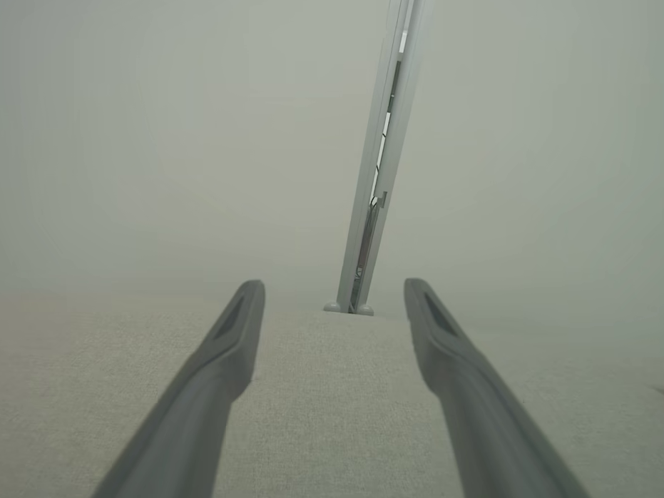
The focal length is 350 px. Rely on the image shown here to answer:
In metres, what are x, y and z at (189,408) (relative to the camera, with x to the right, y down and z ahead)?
(-0.027, 0.030, 0.064)

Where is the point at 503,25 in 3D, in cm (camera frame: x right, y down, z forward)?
(30.8, -40.3, 62.7)

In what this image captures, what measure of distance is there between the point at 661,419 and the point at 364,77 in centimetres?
64.9

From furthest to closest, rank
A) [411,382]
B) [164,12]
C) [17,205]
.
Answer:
[17,205], [164,12], [411,382]

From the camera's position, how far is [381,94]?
658mm

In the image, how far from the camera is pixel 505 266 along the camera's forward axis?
0.777 m

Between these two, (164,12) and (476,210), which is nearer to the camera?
(164,12)

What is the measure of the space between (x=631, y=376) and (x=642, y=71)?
0.592m

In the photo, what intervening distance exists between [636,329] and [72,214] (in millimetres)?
1323

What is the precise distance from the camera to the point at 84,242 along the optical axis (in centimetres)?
72.8

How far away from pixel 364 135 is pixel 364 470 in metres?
0.576

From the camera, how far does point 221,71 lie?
63.4cm

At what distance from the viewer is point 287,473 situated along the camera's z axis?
0.234 meters

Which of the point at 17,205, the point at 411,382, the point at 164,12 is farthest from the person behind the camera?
the point at 17,205

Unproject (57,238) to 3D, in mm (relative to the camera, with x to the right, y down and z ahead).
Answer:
(-567, -21, 723)

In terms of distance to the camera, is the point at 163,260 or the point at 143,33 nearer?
the point at 143,33

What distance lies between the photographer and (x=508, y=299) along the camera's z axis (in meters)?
0.804

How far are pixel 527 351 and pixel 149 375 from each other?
0.448m

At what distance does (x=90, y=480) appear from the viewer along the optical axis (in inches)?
8.25

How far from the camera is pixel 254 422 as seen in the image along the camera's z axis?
0.891ft

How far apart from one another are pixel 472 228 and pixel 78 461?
73.1cm

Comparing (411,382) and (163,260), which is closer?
(411,382)

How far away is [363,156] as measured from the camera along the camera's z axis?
68.9 cm
